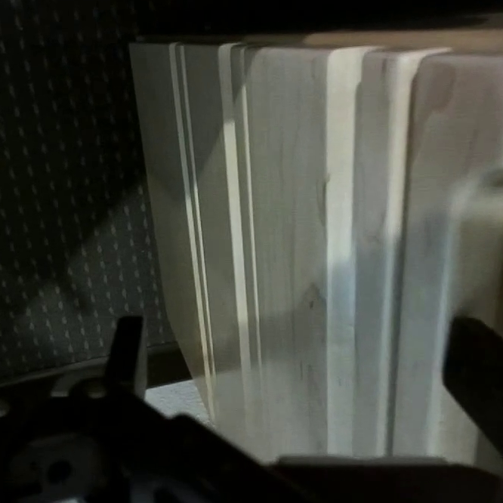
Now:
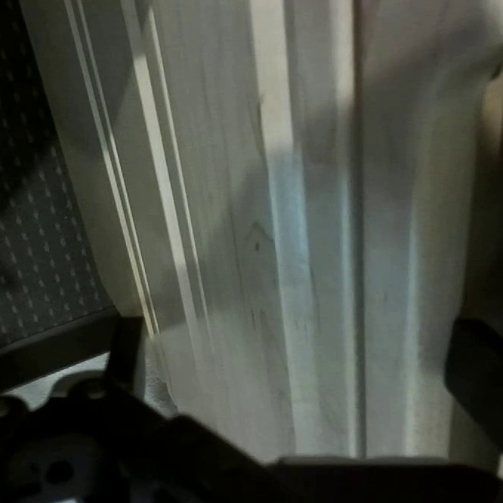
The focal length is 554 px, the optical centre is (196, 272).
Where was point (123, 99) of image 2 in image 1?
[210, 155]
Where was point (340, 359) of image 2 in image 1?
[374, 419]
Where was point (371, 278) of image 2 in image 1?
[405, 347]
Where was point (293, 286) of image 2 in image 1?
[339, 345]
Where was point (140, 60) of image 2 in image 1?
[230, 125]
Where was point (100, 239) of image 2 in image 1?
[171, 276]
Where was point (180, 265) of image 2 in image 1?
[242, 315]
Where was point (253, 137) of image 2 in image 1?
[318, 209]
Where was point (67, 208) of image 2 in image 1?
[145, 243]
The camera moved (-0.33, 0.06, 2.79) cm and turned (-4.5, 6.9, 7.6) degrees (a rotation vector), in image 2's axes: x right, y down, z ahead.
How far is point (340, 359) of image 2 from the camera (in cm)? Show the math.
Match in image 1: (374, 419)
Lens distortion: small
Without the rotation = (374, 419) rotated by (4.5, -6.9, -7.6) degrees = (315, 350)
Parallax in x = 315 - 340 = -25 px
Pixels from centre = 315 - 196 = 119 px
Depth = (focal length * move right - pixels from centre * move ahead) / parallax = (554 * (-0.33) - 119 * 2.79) / (-25) = (-182.82 - 332.01) / (-25) = -514.83 / (-25) = 20.6 cm
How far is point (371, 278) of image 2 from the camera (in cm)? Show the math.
Match in image 1: (405, 347)
Lens distortion: small
Without the rotation = (405, 347) rotated by (4.5, -6.9, -7.6) degrees = (336, 278)
Parallax in x = 336 - 371 = -35 px
Pixels from centre = 336 - 196 = 140 px
Depth = (focal length * move right - pixels from centre * move ahead) / parallax = (554 * (-0.33) - 140 * 2.79) / (-35) = (-182.82 - 390.6) / (-35) = -573.42 / (-35) = 16.4 cm
